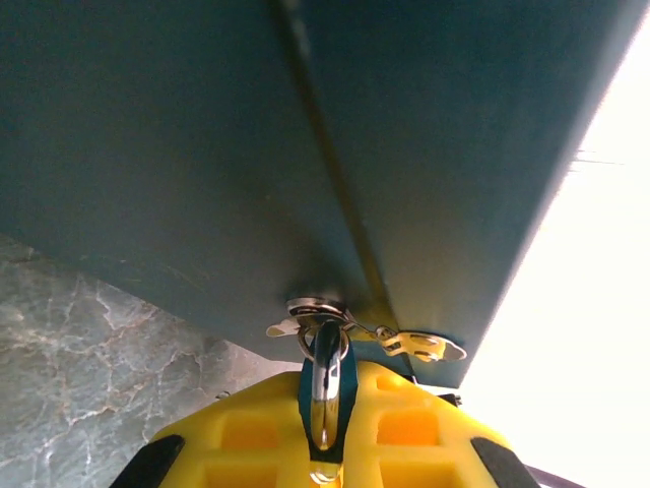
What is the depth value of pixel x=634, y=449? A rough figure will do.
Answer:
537 mm
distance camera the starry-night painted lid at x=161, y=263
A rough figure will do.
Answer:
Not in this picture
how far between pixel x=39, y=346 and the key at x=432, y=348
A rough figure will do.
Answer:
88 mm
